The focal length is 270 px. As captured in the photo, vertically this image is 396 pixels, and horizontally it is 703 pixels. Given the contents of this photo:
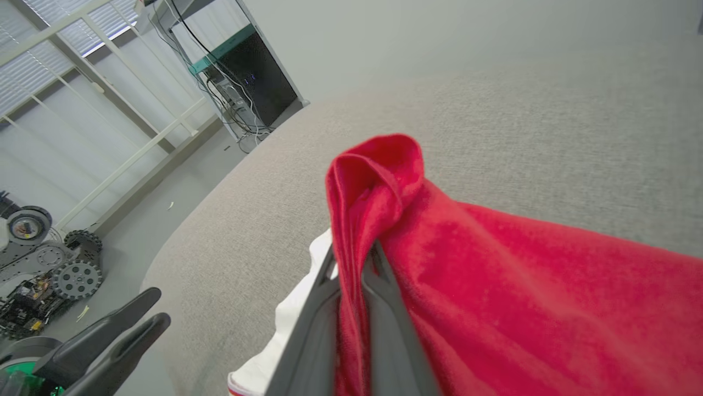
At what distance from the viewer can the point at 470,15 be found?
20.12 inches

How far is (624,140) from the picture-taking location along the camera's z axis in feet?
0.538

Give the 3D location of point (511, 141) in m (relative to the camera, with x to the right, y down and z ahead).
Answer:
(0.131, -0.064, 0.218)

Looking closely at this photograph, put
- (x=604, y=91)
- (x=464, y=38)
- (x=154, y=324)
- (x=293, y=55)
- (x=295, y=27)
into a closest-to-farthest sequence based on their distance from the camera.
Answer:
(x=154, y=324), (x=604, y=91), (x=464, y=38), (x=295, y=27), (x=293, y=55)

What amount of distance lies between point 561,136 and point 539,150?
0.019 m

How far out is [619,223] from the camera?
13.3 centimetres

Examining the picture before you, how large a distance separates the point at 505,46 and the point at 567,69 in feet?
1.063

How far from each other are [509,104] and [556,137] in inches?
3.02

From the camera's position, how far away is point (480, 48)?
543 millimetres

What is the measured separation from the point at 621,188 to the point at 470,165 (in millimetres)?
96

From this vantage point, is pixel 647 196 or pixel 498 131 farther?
pixel 498 131

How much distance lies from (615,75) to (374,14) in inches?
22.12

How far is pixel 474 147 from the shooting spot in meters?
0.232

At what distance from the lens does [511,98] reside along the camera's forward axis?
10.23 inches

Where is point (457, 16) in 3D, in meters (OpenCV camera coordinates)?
(0.211, -0.402, 0.526)

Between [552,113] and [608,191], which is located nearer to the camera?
[608,191]

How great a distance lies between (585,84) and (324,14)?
67.4 cm

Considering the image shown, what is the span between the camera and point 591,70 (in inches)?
9.32

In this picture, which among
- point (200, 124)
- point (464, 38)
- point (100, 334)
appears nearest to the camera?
point (100, 334)

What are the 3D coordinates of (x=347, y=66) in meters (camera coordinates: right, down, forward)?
(-0.010, -0.437, 0.772)

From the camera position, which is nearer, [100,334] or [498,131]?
[100,334]

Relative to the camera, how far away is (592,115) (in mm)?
193

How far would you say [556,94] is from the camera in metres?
0.234
